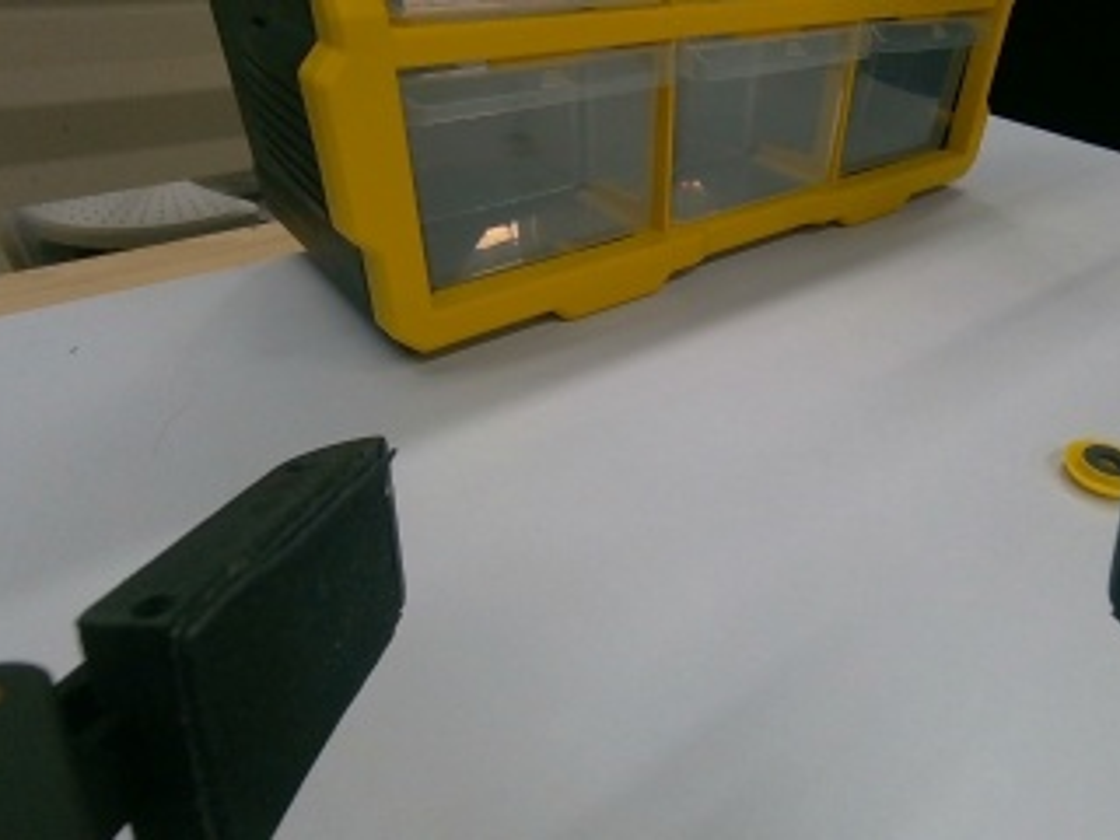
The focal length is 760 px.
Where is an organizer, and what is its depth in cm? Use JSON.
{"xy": [526, 148], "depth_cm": 29.4}
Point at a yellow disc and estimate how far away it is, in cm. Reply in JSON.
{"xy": [1097, 463], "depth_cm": 26.5}
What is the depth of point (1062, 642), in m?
0.209
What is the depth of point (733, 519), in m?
0.241
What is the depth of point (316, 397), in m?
0.281
